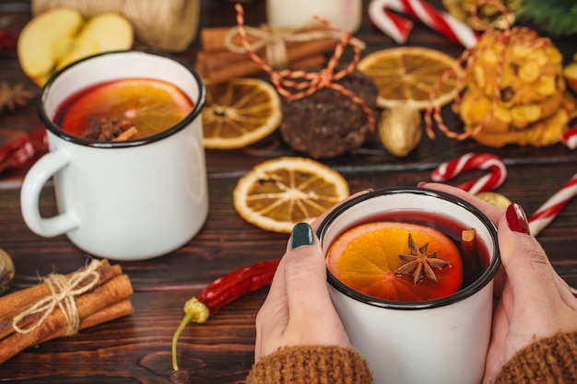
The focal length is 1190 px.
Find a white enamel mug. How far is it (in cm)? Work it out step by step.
Pixel: (122, 172)
Edges: (112, 259), (133, 51)
Span in pixels = sqrt((133 - 112)^2 + (259 - 51)^2) = 209 px
True span: about 10.5 cm
Depth = focal length * true span / span in pixels = 1190 * 10.5 / 209 = 59.8 cm
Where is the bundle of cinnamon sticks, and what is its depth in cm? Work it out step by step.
Pixel: (262, 40)
Edges: (197, 58), (335, 41)
Span in pixels = sqrt((335 - 197)^2 + (58 - 41)^2) = 139 px
True span: about 8.5 cm
Depth = focal length * true span / span in pixels = 1190 * 8.5 / 139 = 72.8 cm
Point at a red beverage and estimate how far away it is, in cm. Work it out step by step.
Pixel: (406, 282)
Edges: (327, 254), (488, 260)
Span in pixels = sqrt((488 - 327)^2 + (260 - 254)^2) = 161 px
True span: about 6.9 cm
Depth = focal length * true span / span in pixels = 1190 * 6.9 / 161 = 51.0 cm
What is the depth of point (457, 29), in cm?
76.2
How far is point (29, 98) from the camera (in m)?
0.73
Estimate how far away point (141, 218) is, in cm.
59.8
